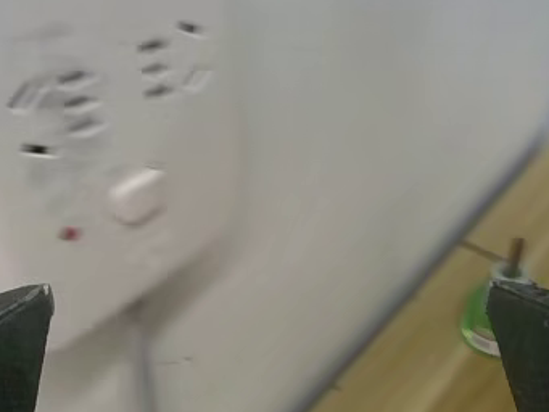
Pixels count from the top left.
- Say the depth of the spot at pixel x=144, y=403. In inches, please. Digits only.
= 9.3
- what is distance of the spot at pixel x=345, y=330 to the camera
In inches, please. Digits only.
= 15.1
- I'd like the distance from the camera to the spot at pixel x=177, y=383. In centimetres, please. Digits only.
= 25.2
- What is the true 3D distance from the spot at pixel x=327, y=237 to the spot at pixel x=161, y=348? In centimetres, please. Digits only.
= 12.2
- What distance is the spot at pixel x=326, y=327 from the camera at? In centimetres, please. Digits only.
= 35.9
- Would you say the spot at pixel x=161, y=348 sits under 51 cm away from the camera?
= yes
